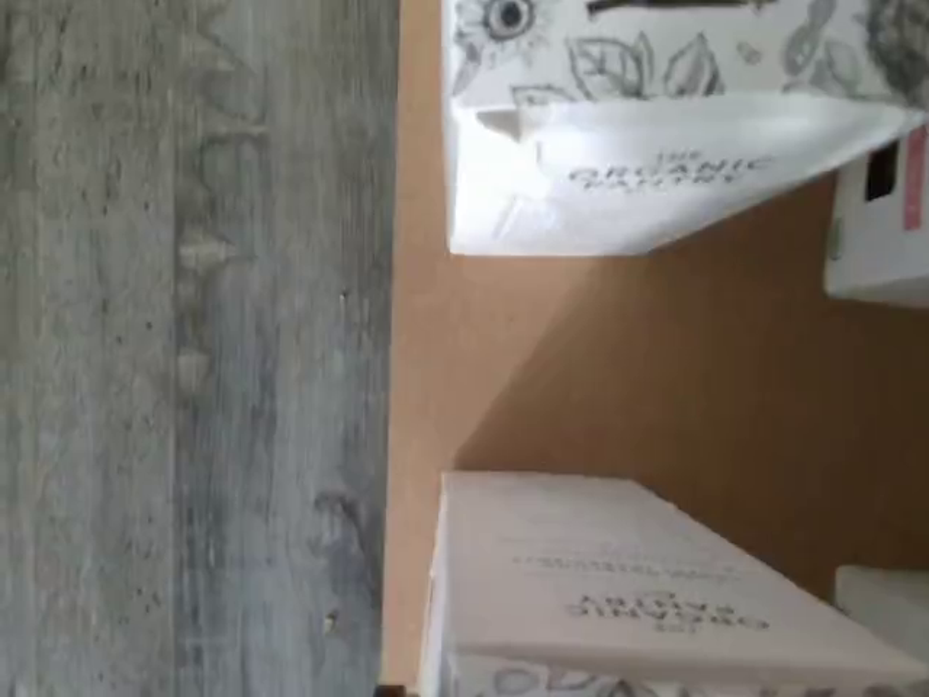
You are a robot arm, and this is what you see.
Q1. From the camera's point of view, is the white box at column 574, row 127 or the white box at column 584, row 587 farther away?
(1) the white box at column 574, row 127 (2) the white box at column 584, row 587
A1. (2) the white box at column 584, row 587

